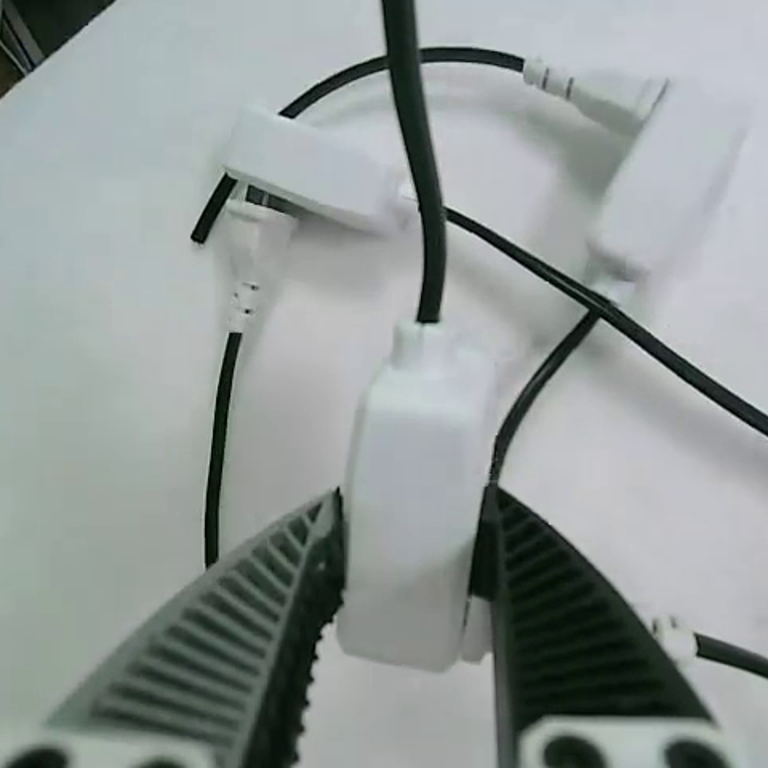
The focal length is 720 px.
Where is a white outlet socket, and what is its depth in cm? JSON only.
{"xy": [412, 432], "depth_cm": 11.9}
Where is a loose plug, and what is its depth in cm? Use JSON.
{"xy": [260, 240], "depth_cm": 24.0}
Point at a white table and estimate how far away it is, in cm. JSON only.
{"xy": [29, 400], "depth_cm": 26.7}
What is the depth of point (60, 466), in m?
0.261
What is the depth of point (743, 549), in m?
0.199
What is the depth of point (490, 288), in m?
0.224
